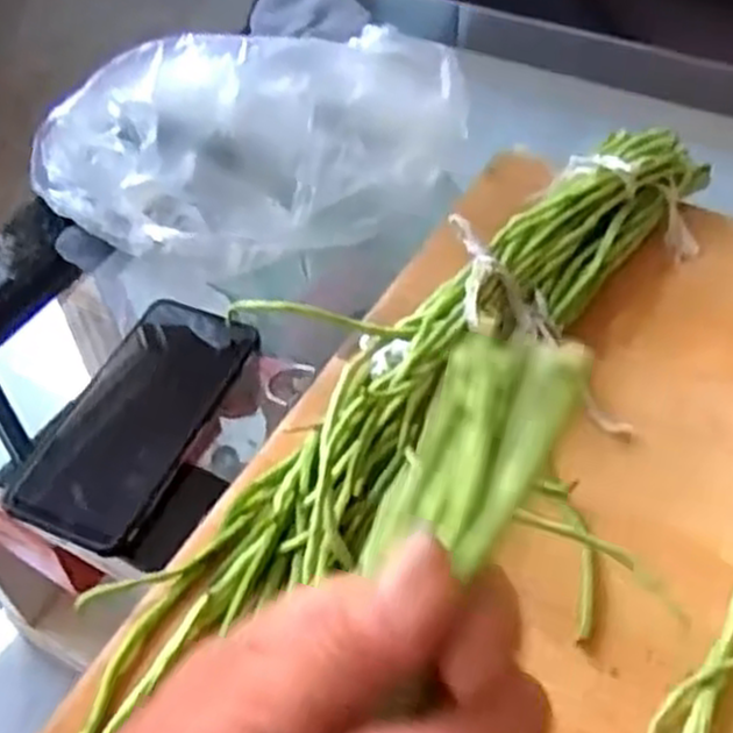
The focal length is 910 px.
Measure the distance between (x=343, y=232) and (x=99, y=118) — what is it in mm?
182

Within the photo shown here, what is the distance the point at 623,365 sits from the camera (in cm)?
53.4

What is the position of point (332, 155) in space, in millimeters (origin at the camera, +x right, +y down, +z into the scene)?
(-23, -140, 595)

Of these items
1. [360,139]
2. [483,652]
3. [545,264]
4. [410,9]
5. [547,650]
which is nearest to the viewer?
[483,652]

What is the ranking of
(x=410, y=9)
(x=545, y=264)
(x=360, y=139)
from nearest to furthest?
1. (x=545, y=264)
2. (x=360, y=139)
3. (x=410, y=9)

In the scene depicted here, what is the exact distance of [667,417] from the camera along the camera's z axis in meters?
0.505

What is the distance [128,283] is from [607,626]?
40.5cm

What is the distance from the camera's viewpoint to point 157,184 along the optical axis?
58.6cm

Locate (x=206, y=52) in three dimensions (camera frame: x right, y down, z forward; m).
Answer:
(-0.099, -0.195, 0.553)

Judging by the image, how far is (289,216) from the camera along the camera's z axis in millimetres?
616

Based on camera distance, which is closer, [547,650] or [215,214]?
[547,650]

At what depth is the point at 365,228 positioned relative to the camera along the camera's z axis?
648 mm

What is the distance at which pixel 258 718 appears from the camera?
21.7 centimetres

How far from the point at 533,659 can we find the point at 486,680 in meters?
0.206

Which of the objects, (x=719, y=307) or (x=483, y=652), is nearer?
(x=483, y=652)

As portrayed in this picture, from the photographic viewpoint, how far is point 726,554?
0.452 m

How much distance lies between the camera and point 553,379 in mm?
239

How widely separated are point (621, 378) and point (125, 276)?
1.157 feet

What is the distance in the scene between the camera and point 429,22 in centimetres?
82.6

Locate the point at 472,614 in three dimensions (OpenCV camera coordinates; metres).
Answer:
(0.026, 0.061, 0.228)

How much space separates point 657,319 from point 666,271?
0.124ft

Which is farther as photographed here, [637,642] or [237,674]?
[637,642]

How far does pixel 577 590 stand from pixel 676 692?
59 mm
